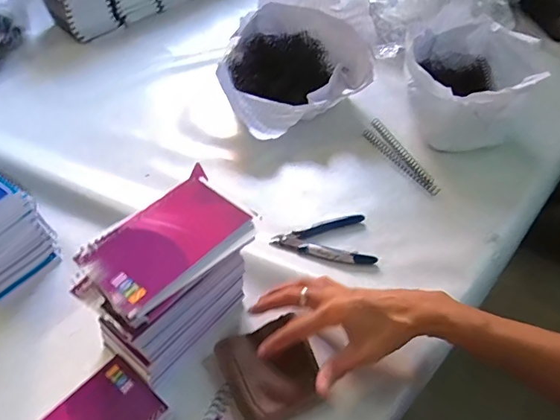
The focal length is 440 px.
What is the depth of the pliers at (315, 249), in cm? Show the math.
Edges: (270, 241), (378, 260)
Actual span across the view ≈ 13.2 cm
Span in pixels = sqrt((378 - 270)^2 + (260 - 241)^2) = 110 px
Depth = focal length * actual span / span in pixels = 440 * 13.2 / 110 = 52.8 cm
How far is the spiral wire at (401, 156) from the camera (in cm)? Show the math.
Edges: (369, 123), (438, 192)
Actual span across the view ≈ 13.7 cm
Span in pixels = sqrt((438 - 369)^2 + (192 - 123)^2) = 98 px
Depth = focal length * actual span / span in pixels = 440 * 13.7 / 98 = 61.5 cm
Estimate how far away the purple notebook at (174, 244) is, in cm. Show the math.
Edges: (101, 293), (226, 197)
Actual span across the view ≈ 13.4 cm
Span in pixels = sqrt((226 - 101)^2 + (293 - 197)^2) = 158 px
Depth = focal length * actual span / span in pixels = 440 * 13.4 / 158 = 37.3 cm
